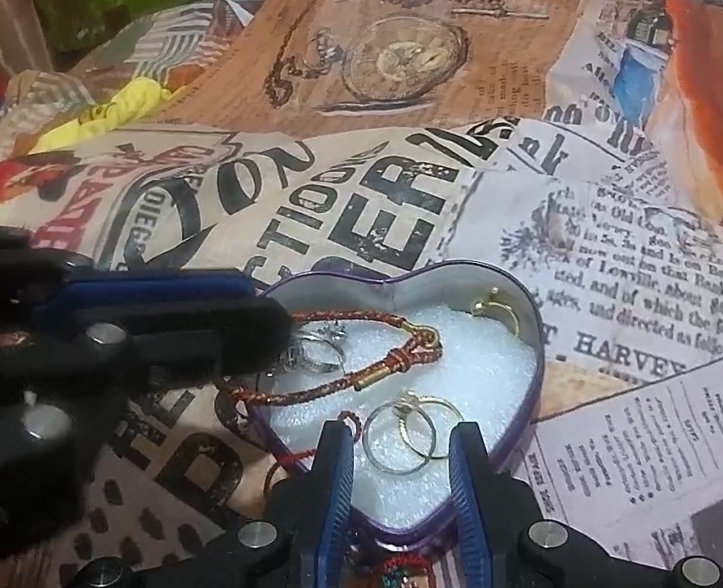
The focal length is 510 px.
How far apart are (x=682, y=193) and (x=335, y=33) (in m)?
0.38

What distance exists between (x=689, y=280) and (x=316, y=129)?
13.80 inches

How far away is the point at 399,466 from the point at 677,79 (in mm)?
538

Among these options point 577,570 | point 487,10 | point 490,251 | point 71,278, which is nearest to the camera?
point 577,570

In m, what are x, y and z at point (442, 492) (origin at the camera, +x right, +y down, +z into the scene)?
(0.021, 0.053, 0.126)

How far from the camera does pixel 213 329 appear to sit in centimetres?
10.6

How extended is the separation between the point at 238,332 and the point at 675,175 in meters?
0.38

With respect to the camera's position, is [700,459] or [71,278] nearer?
[71,278]

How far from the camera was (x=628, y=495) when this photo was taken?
140 millimetres

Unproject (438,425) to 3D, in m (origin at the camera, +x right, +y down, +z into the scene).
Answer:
(0.023, 0.039, 0.147)

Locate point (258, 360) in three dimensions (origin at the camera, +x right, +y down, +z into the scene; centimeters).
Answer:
(-2.4, 1.5, 11.6)

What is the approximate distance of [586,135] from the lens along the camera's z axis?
32.7cm

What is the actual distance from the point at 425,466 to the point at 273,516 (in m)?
0.06

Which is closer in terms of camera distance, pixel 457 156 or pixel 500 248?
pixel 500 248

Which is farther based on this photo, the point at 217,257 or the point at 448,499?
the point at 217,257

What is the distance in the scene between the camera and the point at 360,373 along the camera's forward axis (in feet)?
0.51

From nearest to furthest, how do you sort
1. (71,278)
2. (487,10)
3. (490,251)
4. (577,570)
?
(577,570) → (71,278) → (490,251) → (487,10)

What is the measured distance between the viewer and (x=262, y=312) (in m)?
0.11

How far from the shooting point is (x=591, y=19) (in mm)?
531

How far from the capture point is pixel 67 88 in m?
0.81

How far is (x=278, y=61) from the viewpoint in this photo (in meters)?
0.51

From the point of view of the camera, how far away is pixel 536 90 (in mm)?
377

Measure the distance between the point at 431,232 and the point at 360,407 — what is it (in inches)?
4.12
